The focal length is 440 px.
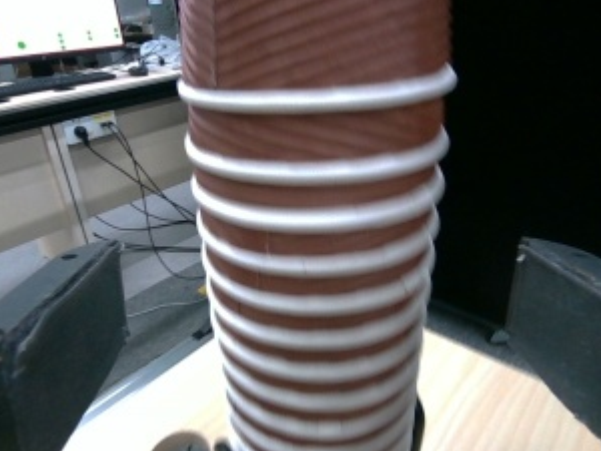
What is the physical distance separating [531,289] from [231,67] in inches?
3.39

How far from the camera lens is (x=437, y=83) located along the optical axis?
11.7 cm

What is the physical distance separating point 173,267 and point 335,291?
1672 mm

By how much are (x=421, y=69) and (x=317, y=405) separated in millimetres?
110

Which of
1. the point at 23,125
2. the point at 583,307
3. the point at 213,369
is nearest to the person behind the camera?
the point at 583,307

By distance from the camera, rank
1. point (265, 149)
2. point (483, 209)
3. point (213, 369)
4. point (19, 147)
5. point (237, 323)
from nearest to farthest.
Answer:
point (265, 149) < point (237, 323) < point (213, 369) < point (483, 209) < point (19, 147)

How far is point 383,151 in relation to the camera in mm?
116

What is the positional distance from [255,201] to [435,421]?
1.005 ft

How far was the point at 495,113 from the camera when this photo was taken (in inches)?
19.97

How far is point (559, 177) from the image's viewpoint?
19.07 inches

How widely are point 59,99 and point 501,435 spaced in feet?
2.998

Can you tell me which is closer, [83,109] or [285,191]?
[285,191]

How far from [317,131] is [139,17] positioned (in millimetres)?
4048

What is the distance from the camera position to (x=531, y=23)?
1.477 feet

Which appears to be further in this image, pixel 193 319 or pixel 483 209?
pixel 193 319

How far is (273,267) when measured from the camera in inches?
4.97

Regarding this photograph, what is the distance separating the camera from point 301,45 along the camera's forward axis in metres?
0.105

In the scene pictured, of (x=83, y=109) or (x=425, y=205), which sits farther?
(x=83, y=109)

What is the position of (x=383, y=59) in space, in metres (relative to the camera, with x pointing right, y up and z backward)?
(0.020, 0.041, -0.108)

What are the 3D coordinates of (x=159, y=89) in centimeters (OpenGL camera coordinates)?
(-33.1, 31.9, -100.1)

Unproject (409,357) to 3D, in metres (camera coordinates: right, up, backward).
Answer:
(0.039, -0.047, -0.158)

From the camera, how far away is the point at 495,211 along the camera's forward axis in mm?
539

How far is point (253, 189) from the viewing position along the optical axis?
12.1cm
